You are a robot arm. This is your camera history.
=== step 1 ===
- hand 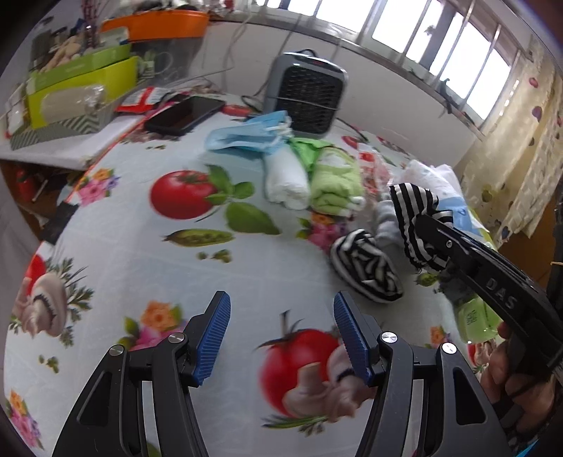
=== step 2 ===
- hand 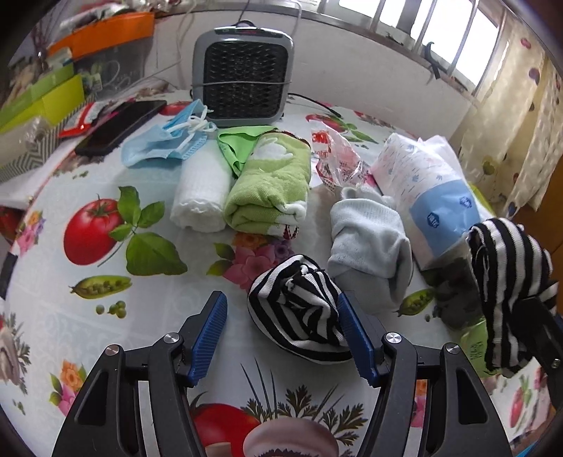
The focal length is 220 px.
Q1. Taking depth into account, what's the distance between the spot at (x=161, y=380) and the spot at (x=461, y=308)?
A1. 20.5 cm.

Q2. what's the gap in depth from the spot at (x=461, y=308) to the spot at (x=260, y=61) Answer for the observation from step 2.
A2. 5.1 cm.

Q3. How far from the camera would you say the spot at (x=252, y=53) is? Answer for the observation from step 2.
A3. 16.8 cm.

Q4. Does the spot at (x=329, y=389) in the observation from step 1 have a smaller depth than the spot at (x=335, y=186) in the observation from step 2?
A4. Yes.

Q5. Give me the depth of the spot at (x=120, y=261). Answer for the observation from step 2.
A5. 12.1 cm.

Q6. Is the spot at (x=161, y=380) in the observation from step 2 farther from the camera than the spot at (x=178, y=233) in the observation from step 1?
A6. No.

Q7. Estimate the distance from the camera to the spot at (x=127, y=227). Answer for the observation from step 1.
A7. 14.6 cm.

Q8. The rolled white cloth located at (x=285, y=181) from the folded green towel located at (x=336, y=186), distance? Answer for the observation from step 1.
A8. 4.6 cm.

